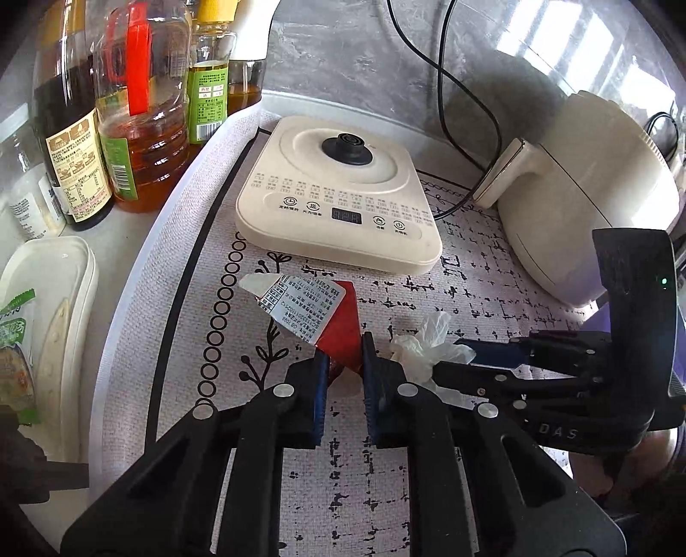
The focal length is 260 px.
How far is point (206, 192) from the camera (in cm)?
19.8
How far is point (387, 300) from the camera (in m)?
0.200
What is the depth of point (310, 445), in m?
0.064
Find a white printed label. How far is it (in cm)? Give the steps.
Pixel: (303, 304)
Edge pixels: (274, 283), (330, 318)
Span in the image = √((330 - 274)² + (318 - 283)²) = 66 px
Actual span ≈ 2.8 cm
Distance from the camera = focal length × actual span / span in the image = 260 × 2.8 / 66 = 11.0 cm
